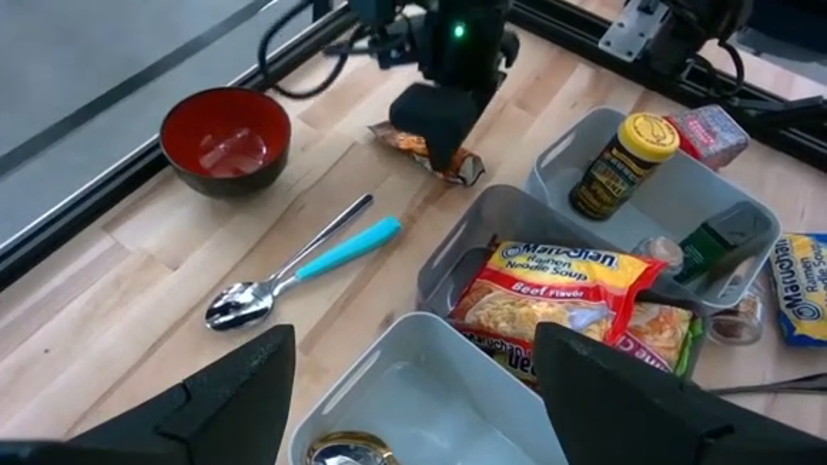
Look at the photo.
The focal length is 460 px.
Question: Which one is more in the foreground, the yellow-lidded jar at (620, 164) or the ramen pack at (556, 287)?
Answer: The ramen pack

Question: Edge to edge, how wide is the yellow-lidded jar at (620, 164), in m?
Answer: About 0.046 m

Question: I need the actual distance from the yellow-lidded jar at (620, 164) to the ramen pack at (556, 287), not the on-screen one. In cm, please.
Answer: About 15.2 cm

